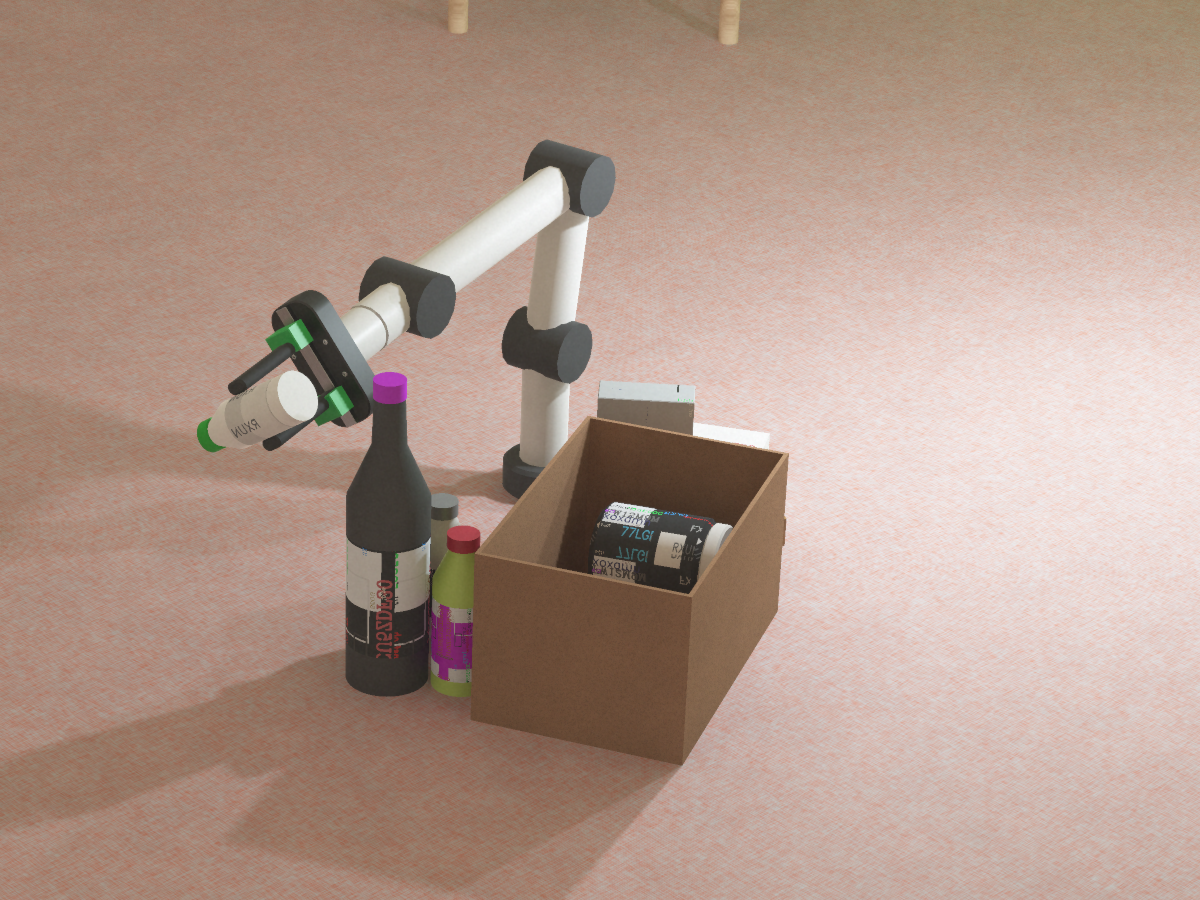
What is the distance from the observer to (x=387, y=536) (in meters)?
2.899

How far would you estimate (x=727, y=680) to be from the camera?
2.994 m

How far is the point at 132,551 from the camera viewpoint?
3199 millimetres

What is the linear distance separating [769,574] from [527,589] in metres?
0.311

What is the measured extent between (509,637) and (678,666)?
0.514 ft

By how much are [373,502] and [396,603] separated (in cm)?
10.1

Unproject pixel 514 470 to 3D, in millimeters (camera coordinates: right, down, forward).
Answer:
(-87, 21, 3316)

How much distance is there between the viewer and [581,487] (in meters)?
3.130

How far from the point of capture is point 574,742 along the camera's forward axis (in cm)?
291.5

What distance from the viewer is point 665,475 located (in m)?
3.115

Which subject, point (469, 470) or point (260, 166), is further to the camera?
point (260, 166)

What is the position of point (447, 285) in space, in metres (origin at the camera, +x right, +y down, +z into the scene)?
(-0.143, -0.154, 3.075)

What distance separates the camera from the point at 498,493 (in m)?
3.339

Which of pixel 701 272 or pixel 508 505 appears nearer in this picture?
pixel 508 505

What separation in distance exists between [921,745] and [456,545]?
0.453 metres

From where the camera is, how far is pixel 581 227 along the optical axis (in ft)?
10.598

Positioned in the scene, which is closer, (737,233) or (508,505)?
(508,505)
